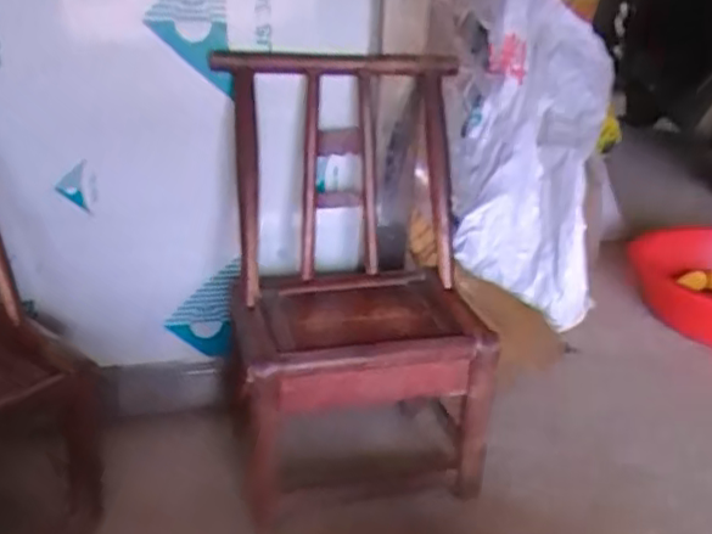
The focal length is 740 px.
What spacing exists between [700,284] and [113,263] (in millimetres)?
1452

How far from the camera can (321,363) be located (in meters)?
0.980

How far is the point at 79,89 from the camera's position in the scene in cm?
117.6

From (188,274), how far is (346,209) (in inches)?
11.68

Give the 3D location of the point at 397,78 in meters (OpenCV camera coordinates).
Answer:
(0.061, -0.278, 1.088)

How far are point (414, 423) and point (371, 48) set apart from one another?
677mm

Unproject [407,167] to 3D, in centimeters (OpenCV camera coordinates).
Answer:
(8.8, -17.1, 126.7)

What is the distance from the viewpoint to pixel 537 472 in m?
1.209

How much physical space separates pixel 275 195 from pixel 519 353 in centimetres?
67.9

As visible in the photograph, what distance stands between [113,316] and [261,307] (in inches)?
11.99

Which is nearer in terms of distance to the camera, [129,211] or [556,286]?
[129,211]

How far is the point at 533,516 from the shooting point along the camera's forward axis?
1.151 metres

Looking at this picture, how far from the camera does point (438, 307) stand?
3.638 ft

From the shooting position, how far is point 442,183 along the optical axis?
119.6 centimetres

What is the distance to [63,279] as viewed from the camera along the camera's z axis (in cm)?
125.0

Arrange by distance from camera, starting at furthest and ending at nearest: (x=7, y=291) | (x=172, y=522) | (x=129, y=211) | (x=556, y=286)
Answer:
(x=556, y=286), (x=129, y=211), (x=172, y=522), (x=7, y=291)

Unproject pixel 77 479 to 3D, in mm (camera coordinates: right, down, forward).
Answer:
(-429, 328, 1130)

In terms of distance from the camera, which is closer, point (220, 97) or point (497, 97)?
point (220, 97)

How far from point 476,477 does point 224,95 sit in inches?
27.49

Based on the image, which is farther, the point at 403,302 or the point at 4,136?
the point at 4,136

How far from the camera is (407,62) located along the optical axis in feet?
3.410

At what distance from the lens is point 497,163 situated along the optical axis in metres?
1.776

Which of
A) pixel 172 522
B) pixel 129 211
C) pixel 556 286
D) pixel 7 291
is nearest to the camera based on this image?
pixel 7 291
